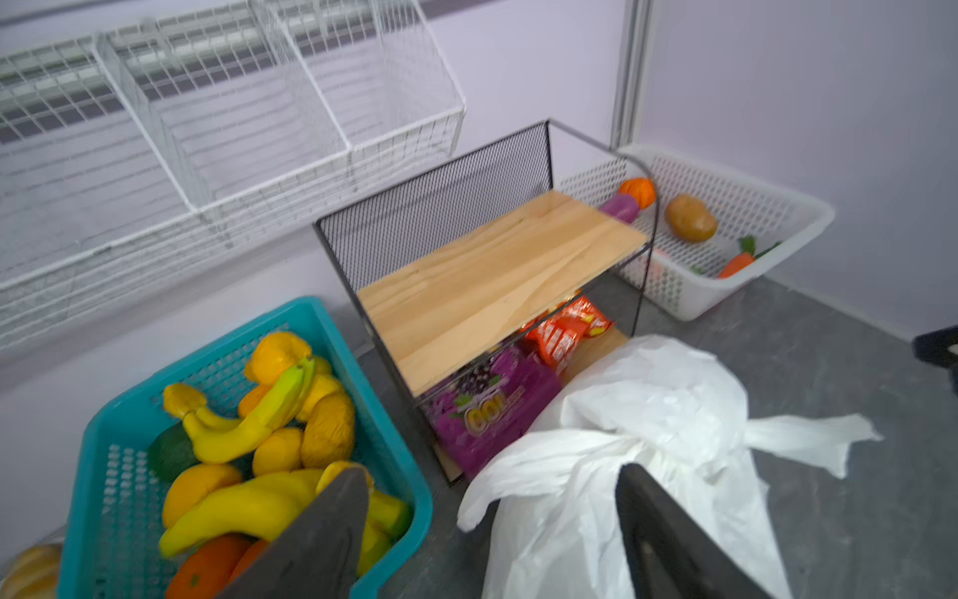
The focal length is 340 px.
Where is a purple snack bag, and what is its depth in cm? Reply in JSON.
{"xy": [484, 410], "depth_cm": 35.2}
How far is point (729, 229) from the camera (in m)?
0.565
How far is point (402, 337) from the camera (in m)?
0.311
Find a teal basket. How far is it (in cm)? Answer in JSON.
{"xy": [115, 564], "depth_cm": 29.9}
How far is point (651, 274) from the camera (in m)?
0.468
